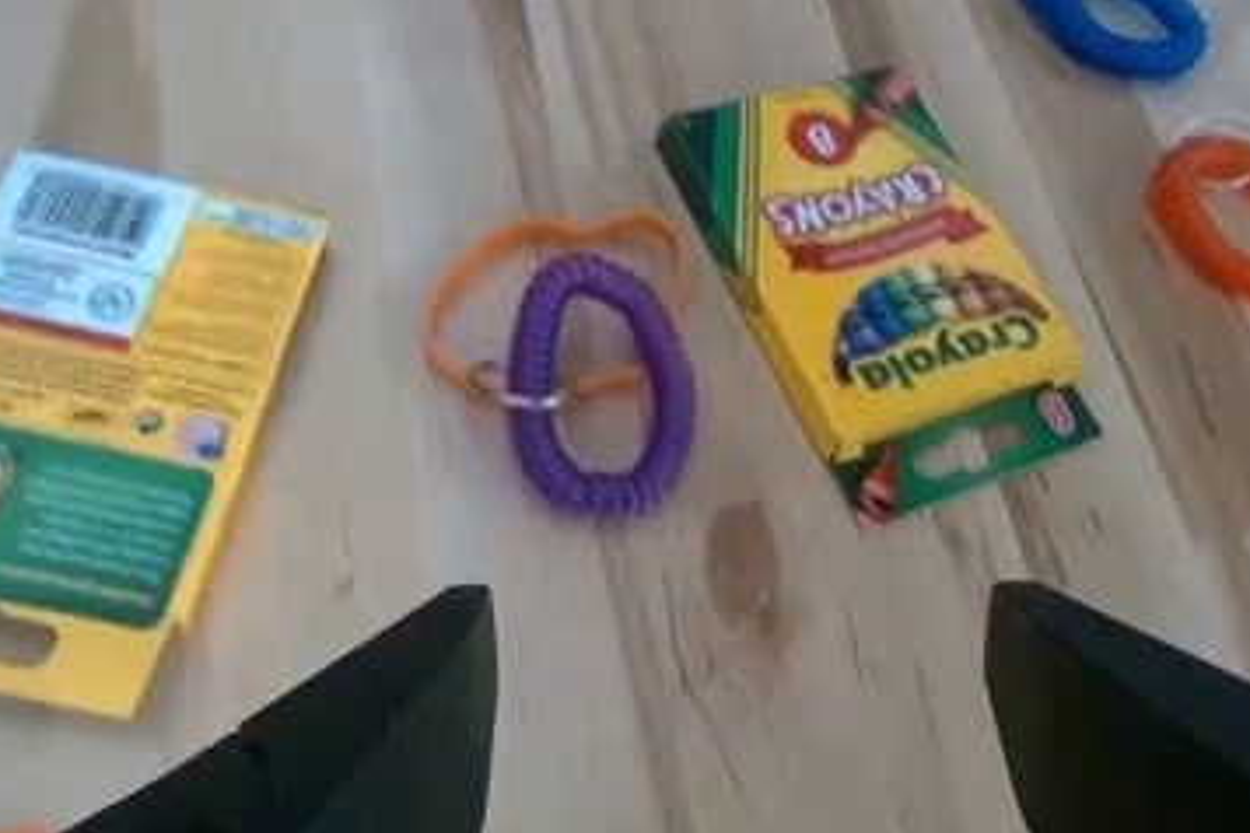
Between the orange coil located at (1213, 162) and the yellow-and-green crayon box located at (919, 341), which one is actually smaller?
orange coil
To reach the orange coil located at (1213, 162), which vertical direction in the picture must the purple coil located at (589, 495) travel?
up
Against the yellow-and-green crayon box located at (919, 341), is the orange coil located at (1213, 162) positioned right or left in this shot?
right
